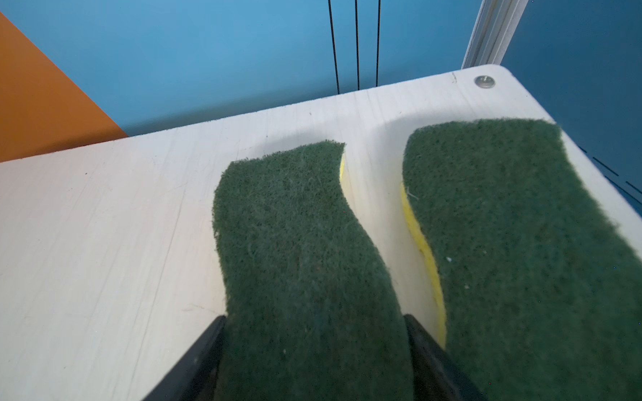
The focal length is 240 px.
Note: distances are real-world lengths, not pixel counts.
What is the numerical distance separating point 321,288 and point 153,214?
130mm

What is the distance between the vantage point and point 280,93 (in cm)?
37.7

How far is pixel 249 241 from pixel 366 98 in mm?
135

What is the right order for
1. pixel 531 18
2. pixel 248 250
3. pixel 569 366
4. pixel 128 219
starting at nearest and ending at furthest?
pixel 569 366
pixel 248 250
pixel 128 219
pixel 531 18

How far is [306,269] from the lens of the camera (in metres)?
0.10

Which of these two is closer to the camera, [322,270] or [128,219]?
[322,270]

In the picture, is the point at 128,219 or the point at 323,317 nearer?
the point at 323,317

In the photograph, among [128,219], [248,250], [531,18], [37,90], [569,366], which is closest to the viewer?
[569,366]

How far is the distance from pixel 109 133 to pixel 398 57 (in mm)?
452

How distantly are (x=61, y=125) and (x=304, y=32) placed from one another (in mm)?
335

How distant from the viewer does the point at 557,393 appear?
0.07m

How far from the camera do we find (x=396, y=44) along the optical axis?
381 mm

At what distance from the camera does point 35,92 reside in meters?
0.27

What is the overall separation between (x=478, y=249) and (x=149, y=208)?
0.619ft

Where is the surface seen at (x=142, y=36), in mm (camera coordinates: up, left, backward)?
(175, 203, -265)

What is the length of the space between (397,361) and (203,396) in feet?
0.20

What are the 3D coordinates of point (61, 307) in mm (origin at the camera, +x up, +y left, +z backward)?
(-56, 145, -136)

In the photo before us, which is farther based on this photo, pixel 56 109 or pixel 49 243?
pixel 56 109

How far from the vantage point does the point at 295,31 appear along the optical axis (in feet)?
1.04

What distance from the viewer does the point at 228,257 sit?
10.7 cm

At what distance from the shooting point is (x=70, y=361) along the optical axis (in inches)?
4.73

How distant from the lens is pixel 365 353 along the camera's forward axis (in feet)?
0.27

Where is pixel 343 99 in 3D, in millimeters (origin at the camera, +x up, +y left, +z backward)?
(75, -17, -188)
